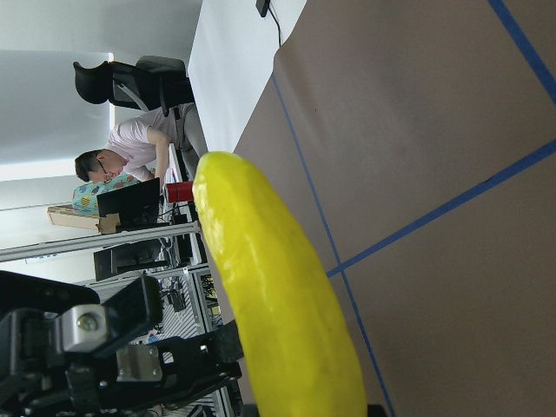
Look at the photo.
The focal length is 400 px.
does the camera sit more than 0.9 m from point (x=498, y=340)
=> nope
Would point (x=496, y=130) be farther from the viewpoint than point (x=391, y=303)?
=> nope
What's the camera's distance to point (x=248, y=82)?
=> 1.143 m
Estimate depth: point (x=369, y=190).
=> 0.566 m
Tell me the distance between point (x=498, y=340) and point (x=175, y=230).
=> 1.162 m
